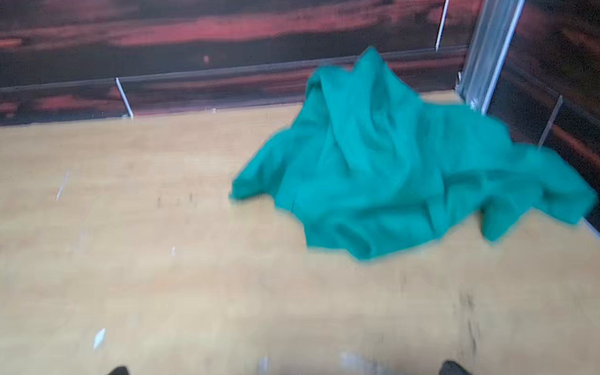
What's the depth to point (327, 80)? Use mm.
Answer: Around 259 mm
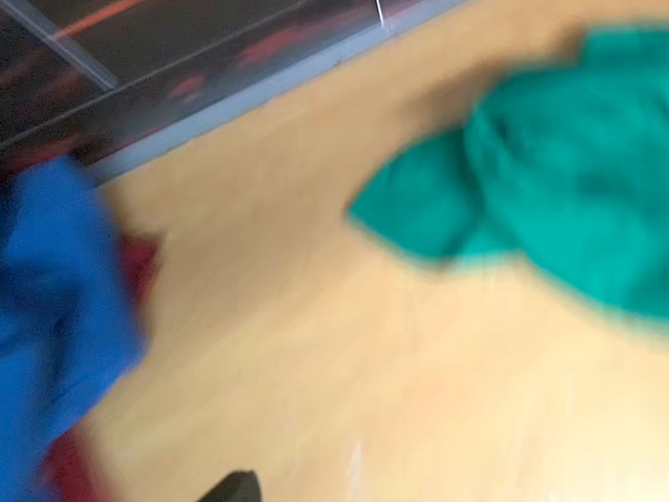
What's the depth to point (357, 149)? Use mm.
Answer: Around 372 mm
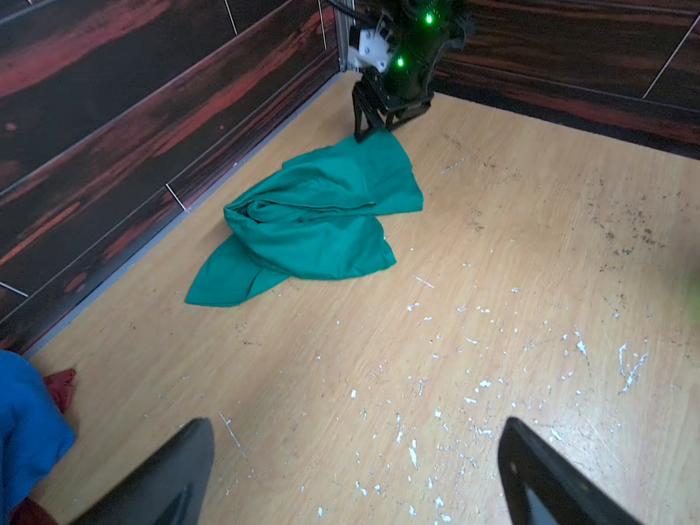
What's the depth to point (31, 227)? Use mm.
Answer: Around 356 mm
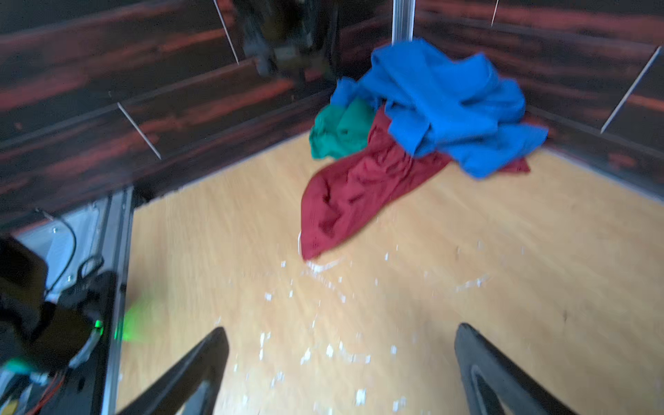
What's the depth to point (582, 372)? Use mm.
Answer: Around 215 mm
